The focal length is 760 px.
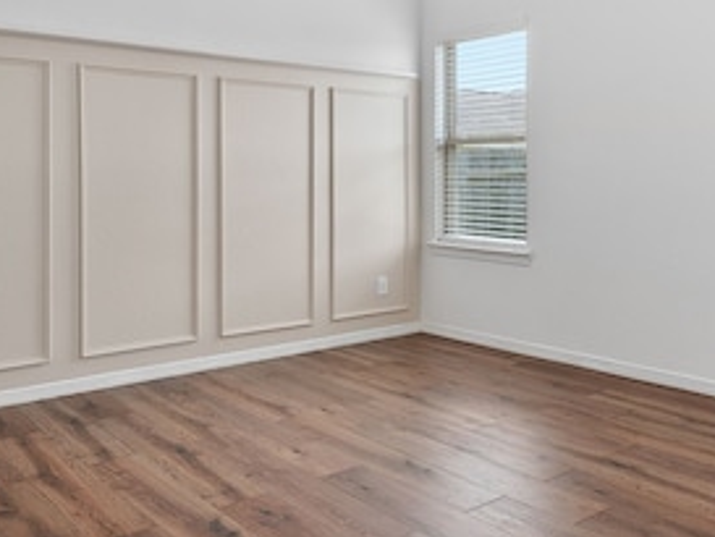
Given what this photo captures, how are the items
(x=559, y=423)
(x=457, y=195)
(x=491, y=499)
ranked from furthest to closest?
(x=457, y=195) > (x=559, y=423) > (x=491, y=499)

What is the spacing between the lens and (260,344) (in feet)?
16.6

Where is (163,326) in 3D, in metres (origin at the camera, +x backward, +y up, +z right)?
(-4.70, -0.31, -1.09)

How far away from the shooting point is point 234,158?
484 centimetres

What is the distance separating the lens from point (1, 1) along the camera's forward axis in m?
4.07

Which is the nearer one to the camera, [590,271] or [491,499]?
[491,499]

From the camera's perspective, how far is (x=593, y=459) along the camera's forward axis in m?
3.09

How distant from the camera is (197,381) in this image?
4.60m

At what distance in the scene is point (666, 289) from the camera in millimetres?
4006

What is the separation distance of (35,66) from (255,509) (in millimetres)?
2665

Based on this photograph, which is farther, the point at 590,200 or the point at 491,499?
the point at 590,200

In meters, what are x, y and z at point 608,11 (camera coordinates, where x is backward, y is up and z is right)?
(-4.17, 1.50, 1.47)

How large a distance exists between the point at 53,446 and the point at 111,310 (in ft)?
3.50

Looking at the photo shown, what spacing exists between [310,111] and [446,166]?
43.8 inches

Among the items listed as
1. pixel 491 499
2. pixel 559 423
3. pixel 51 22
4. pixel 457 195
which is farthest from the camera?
pixel 457 195

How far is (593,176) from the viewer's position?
435 cm

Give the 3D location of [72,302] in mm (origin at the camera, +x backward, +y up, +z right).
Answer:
(-4423, -159, -1500)

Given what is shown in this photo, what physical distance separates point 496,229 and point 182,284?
2.05m

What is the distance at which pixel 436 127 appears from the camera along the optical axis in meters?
5.54

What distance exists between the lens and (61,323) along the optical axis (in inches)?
173

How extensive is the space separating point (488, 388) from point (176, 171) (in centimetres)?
220

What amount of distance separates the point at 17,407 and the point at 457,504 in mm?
2536

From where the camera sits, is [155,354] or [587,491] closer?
[587,491]
